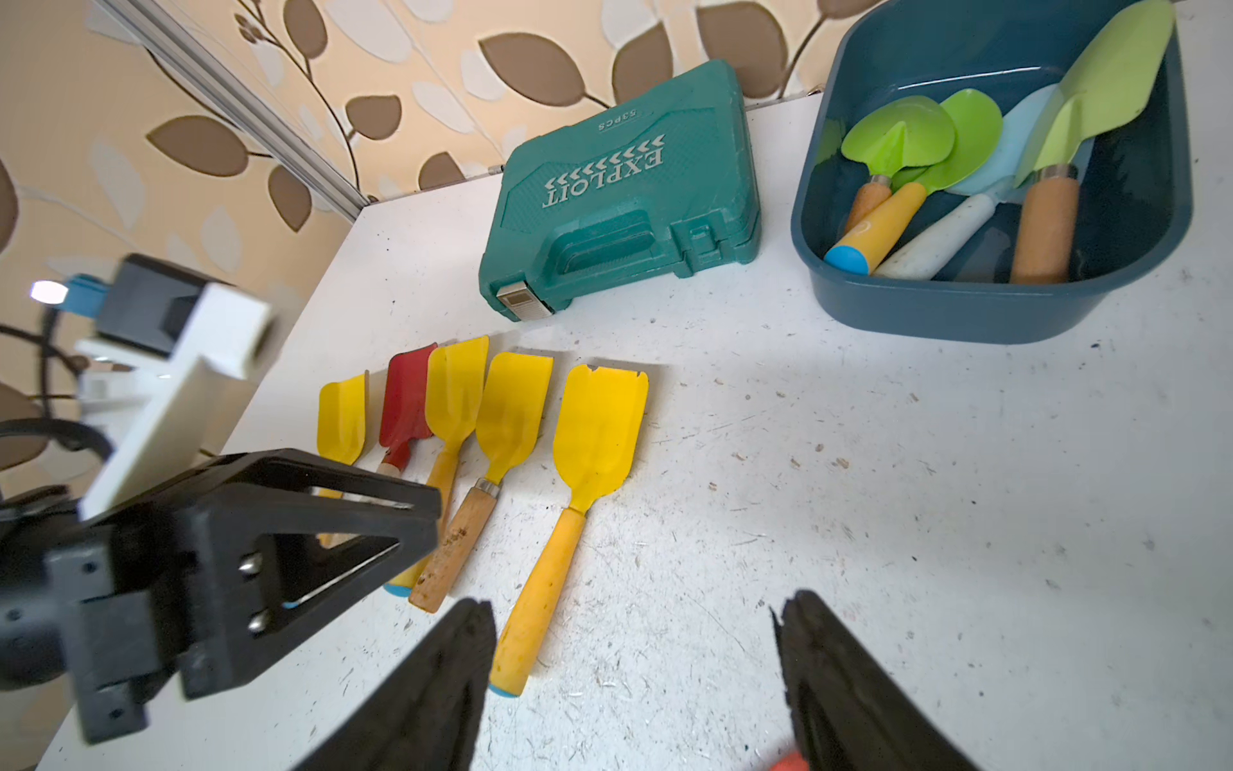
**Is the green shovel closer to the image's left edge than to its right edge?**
no

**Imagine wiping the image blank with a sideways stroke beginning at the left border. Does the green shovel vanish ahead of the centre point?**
no

